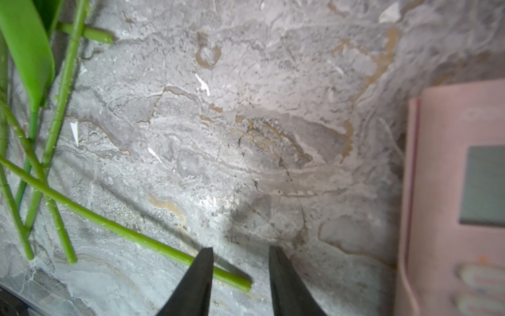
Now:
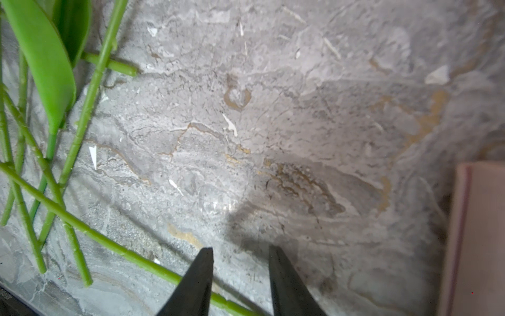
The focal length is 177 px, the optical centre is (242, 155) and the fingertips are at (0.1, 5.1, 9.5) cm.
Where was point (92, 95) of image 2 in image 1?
[70, 66]
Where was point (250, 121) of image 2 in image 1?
[221, 79]
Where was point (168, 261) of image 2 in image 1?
[150, 232]
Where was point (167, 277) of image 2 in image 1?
[151, 250]
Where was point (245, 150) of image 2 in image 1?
[218, 109]
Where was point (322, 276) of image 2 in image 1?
[294, 229]
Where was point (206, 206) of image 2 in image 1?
[183, 171]
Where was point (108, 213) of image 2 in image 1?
[92, 190]
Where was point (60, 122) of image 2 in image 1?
[41, 98]
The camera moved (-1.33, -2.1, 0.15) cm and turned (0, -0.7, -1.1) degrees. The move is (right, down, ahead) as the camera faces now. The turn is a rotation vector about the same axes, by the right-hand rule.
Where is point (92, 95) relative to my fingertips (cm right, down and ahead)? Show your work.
In image 1: (70, 66)
Lens distortion: small
Corrected for the turn = (70, 66) rotated by (0, 0.7, 1.1) degrees = (76, 64)
Disparity in y = 64 − 95 = -31 px
Pixels from centre = 64 − 155 = -91 px
Depth = (focal length × move down − pixels from centre × move ahead) / disparity = (177 × (-2.1) − (-91) × 0.15) / (-31) = (-371.7 − (-13.65)) / (-31) = -358.05 / (-31) = 11.6 cm
Right of the camera ≈ -9.8 cm
Down from the camera ≈ -3.7 cm
Offset = (right, down, depth) − fingertips = (-9.8, -3.7, 11.6) − (0.1, 5.1, 9.5) = (-9.9, -8.8, 2.1) cm
Would the fingertips close on that exact spot? no
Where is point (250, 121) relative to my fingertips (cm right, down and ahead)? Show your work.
In image 1: (221, 79)
Lens distortion: small
Corrected for the turn = (221, 79) rotated by (0, 0.7, 1.1) degrees = (225, 79)
Disparity in y = 79 − 121 = -42 px
Pixels from centre = 79 − 155 = -76 px
Depth = (focal length × move down − pixels from centre × move ahead) / disparity = (177 × (-2.1) − (-76) × 0.15) / (-42) = (-371.7 − (-11.4)) / (-42) = -360.3 / (-42) = 8.6 cm
Right of the camera ≈ 0.4 cm
Down from the camera ≈ -1.5 cm
Offset = (right, down, depth) − fingertips = (0.4, -1.5, 8.6) − (0.1, 5.1, 9.5) = (0.3, -6.6, -0.9) cm
Would the fingertips close on that exact spot? no
